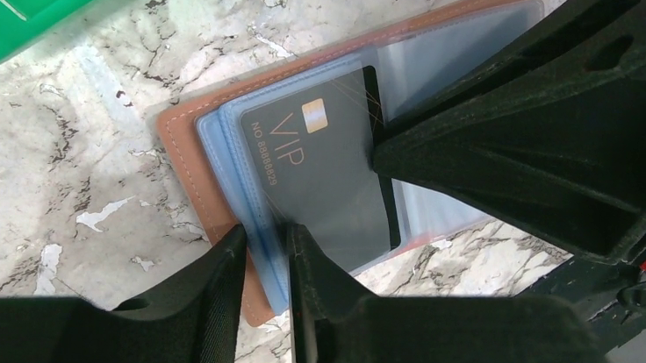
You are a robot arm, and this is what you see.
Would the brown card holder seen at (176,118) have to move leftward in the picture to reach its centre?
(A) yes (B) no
B
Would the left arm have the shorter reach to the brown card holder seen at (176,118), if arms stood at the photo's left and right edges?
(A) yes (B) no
A
